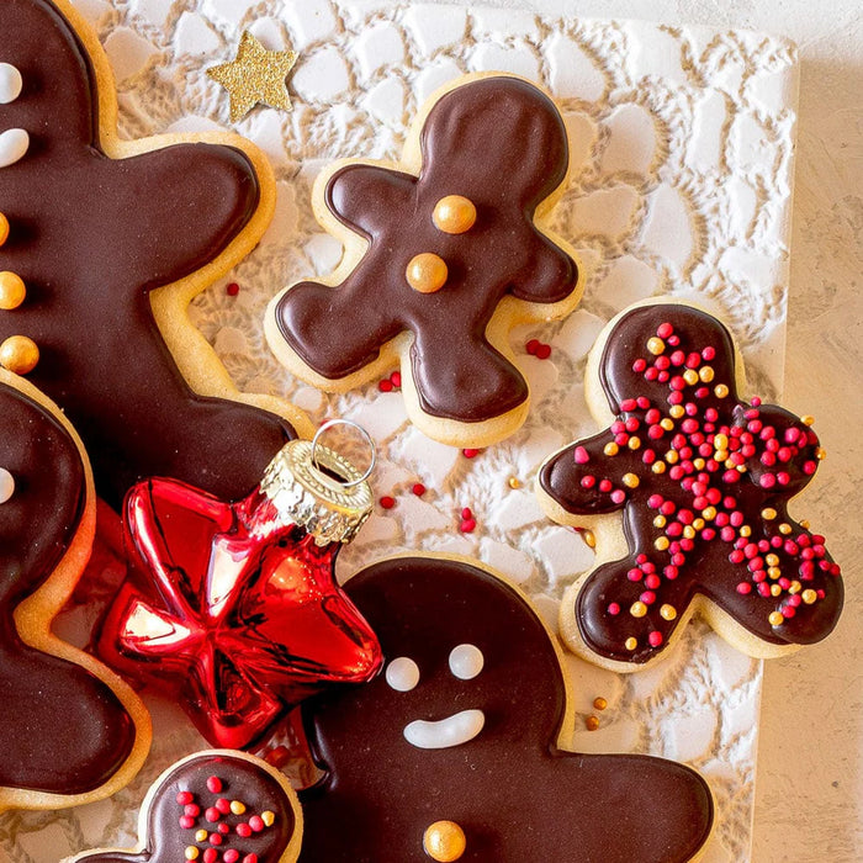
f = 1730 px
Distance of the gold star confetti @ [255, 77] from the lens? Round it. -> 14 inches.
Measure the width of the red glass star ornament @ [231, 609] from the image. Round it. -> 2 inches.
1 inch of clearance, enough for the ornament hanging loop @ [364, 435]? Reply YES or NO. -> YES.
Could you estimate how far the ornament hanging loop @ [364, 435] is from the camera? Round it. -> 14 inches.
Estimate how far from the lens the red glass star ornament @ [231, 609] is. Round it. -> 13 inches.
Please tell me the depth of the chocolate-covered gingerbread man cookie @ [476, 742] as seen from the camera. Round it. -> 13 inches.
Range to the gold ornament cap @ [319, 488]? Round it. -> 12 inches.
